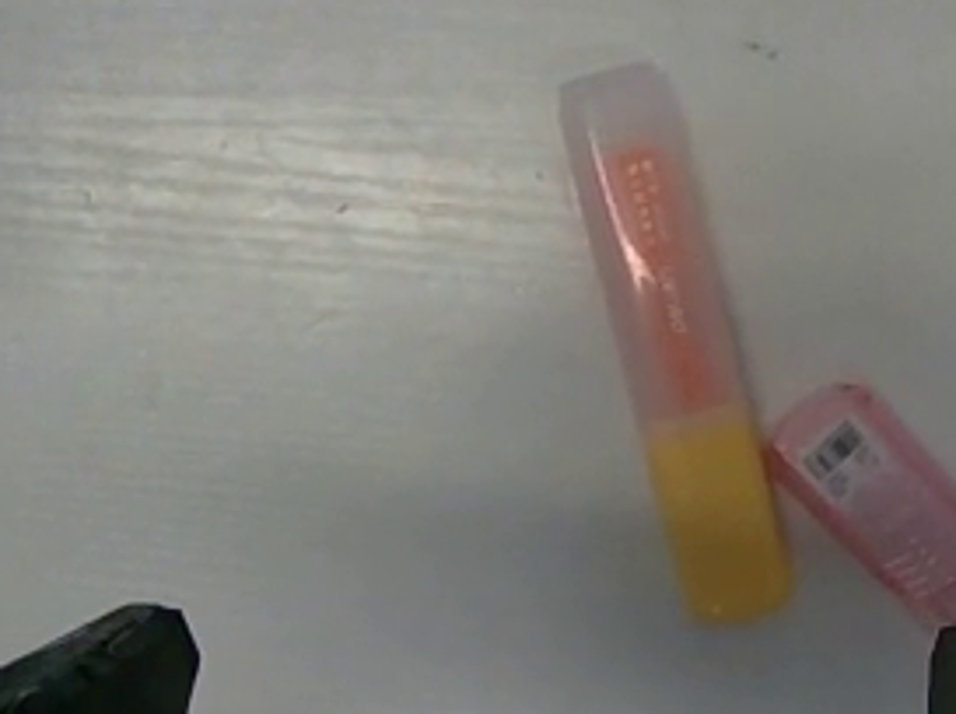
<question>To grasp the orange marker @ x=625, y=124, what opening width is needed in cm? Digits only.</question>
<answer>2.3</answer>
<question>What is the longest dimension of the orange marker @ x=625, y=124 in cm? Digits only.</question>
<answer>11.7</answer>
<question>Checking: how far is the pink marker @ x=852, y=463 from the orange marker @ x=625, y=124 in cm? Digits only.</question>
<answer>8.5</answer>
